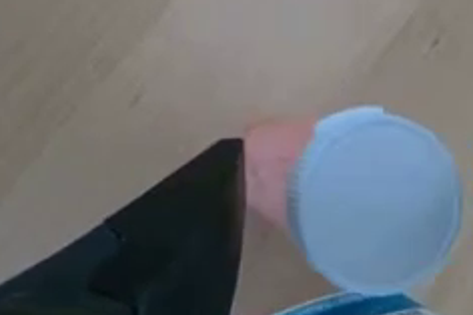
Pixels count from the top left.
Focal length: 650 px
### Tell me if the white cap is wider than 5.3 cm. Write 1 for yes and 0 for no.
0

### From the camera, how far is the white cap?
roughly 9.4 cm

